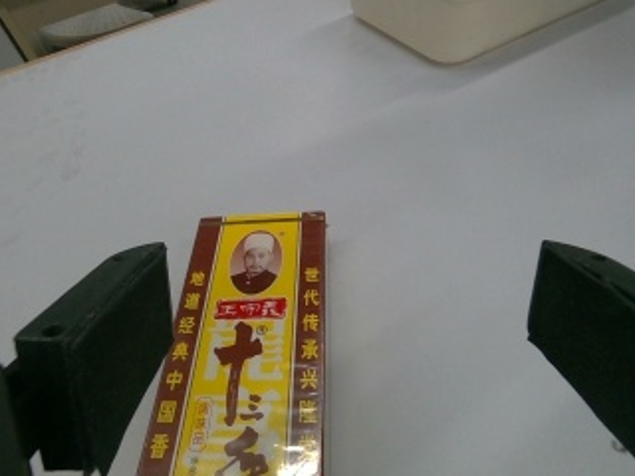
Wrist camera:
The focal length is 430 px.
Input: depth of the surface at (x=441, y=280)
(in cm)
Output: 19.4 cm
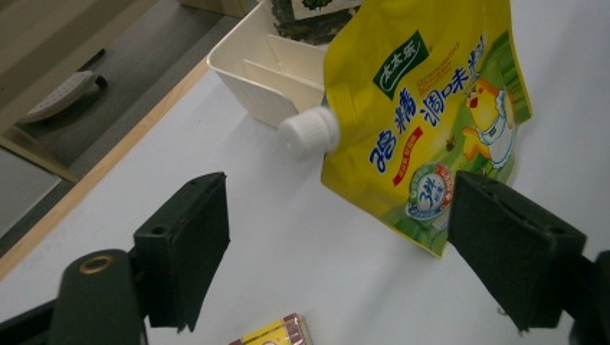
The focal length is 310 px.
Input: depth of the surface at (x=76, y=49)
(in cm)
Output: 116.7 cm
